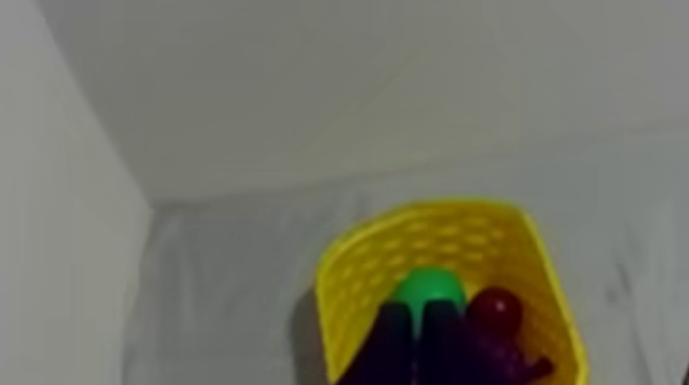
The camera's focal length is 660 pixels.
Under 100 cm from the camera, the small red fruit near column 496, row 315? yes
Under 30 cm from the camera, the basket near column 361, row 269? no
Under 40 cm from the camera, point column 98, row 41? no
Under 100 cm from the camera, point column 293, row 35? yes
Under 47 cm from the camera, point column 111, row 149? no
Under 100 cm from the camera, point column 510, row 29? yes
